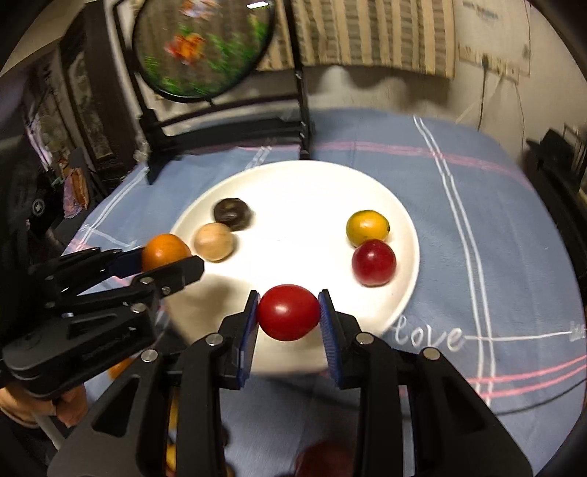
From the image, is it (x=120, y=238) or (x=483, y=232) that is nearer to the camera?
(x=483, y=232)

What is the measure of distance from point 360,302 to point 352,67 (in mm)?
944

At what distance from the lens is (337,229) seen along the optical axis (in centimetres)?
23.8

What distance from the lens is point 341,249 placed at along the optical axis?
22.1 centimetres

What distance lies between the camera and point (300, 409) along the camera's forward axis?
0.439 ft

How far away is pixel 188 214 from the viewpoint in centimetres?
25.5

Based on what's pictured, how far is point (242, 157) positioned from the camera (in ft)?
1.288

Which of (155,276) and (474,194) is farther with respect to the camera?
(474,194)

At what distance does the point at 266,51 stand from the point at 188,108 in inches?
40.84

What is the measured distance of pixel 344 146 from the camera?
0.348 metres

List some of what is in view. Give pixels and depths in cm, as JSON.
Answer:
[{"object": "red tomato", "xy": [288, 312], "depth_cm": 10.2}]

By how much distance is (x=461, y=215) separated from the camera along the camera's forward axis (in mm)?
213

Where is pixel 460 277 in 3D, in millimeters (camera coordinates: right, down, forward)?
(164, 36, 171)

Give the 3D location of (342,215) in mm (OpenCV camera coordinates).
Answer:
(58, -27, 247)

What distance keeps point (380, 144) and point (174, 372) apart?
0.396 m

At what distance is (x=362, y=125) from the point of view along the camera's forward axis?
39.4 centimetres

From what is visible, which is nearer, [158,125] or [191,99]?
[191,99]

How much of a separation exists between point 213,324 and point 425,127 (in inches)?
19.17
